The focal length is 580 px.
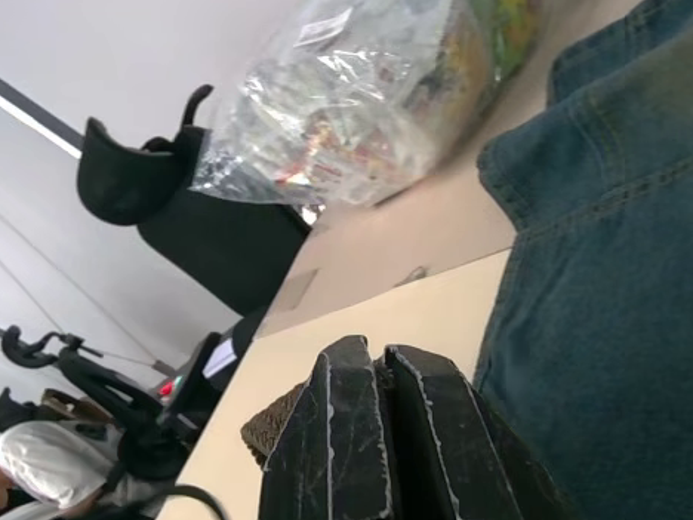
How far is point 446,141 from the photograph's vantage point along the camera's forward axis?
443 millimetres

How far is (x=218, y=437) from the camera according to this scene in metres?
0.580

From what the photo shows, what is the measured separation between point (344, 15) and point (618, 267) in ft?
0.943

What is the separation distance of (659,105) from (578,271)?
93 mm

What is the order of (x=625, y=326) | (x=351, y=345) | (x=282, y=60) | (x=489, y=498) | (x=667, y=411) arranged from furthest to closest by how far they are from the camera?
(x=282, y=60)
(x=625, y=326)
(x=667, y=411)
(x=351, y=345)
(x=489, y=498)

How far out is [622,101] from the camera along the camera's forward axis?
12.18 inches

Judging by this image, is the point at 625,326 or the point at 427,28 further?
the point at 427,28

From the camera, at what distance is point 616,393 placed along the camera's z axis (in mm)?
221

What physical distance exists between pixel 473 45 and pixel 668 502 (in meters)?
0.329

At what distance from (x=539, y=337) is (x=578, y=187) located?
0.289ft

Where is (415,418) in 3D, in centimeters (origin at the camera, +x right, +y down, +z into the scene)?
(0.9, 2.0, 7.3)

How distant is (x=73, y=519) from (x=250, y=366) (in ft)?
1.435

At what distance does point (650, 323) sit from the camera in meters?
0.226

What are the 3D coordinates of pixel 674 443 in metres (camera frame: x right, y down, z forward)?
(0.109, 0.061, 0.189)

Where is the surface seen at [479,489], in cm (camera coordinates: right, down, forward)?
(1.4, 2.4, 6.0)

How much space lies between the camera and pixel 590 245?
280mm

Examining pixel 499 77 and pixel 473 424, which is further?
pixel 499 77

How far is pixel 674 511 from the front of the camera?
175mm

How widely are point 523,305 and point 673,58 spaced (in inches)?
5.83

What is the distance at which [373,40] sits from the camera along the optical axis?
42.2 cm

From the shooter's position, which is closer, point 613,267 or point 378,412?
point 378,412

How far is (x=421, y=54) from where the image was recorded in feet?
1.325

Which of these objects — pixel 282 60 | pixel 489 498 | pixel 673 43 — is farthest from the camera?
pixel 282 60
